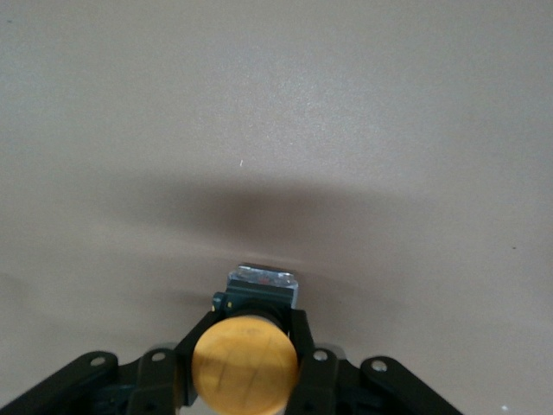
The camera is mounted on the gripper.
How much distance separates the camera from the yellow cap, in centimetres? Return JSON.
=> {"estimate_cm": 11.8}
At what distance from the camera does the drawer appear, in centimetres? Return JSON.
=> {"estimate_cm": null}
